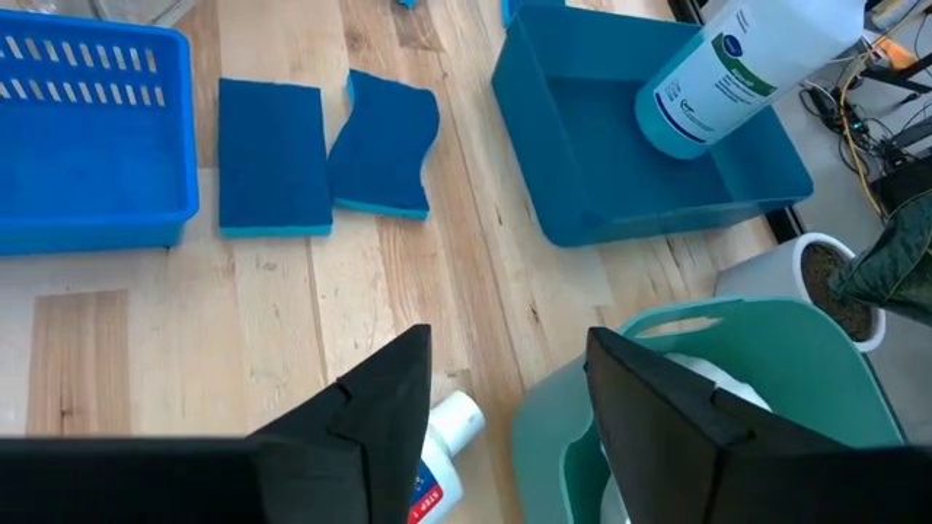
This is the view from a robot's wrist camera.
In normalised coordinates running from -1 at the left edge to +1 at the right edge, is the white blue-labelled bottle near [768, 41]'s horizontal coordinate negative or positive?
positive

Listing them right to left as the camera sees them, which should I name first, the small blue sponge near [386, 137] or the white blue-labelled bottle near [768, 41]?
the white blue-labelled bottle

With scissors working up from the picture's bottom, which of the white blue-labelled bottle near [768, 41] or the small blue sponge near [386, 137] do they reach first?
the small blue sponge

